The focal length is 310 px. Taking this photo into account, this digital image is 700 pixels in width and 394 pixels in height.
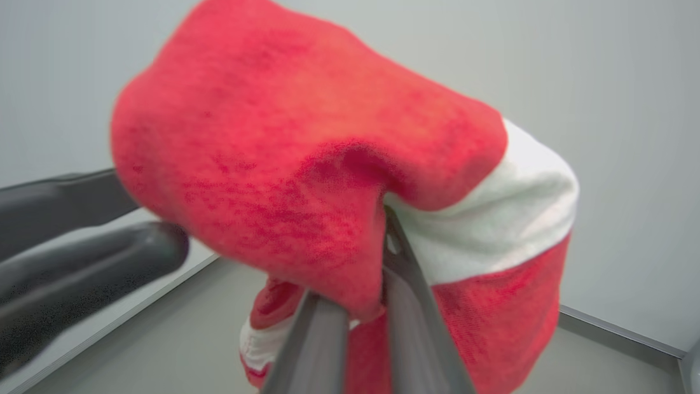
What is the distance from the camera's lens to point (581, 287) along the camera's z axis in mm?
557

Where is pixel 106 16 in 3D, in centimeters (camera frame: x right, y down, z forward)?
(-34.5, -25.6, 42.6)

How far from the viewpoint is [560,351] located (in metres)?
0.593

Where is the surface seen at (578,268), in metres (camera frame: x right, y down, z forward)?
(0.408, 0.129, 0.546)

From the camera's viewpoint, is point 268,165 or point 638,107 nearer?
point 268,165

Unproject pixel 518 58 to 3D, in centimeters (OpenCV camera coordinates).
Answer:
(25.5, -20.9, 45.5)

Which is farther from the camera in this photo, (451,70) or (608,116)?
(451,70)

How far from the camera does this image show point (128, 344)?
62.2 cm

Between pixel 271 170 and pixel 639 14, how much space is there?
52.9 centimetres

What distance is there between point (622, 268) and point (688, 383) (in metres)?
0.213

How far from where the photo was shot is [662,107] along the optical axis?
1.275 feet

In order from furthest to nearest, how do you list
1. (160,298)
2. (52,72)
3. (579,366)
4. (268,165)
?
1. (160,298)
2. (579,366)
3. (52,72)
4. (268,165)

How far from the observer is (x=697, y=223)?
1.381 ft

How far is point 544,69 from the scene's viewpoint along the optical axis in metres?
0.443

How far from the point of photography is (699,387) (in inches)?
17.96

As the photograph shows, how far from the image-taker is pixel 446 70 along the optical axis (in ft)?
1.705

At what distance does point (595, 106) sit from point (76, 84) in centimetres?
73.6

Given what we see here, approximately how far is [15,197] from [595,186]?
0.618m

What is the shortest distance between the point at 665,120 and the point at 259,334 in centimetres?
55.5

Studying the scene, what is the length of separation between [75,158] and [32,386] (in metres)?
0.429

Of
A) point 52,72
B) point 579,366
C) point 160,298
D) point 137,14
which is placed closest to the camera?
point 52,72

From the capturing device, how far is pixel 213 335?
0.638 metres
